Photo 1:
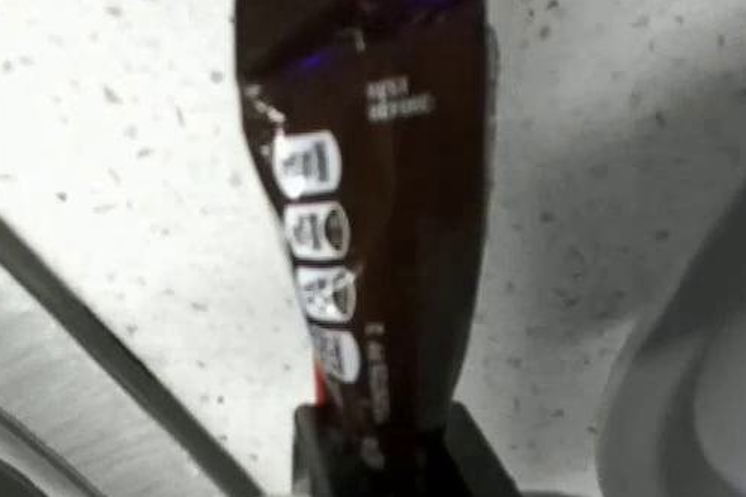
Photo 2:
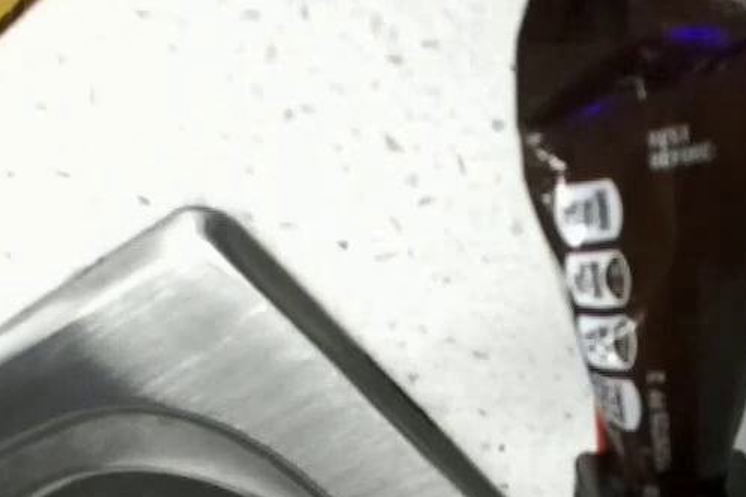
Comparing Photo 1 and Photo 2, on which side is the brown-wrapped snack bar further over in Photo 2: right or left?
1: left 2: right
2: right
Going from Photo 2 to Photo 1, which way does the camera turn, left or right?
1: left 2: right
2: right
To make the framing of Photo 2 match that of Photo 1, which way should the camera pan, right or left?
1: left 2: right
2: right
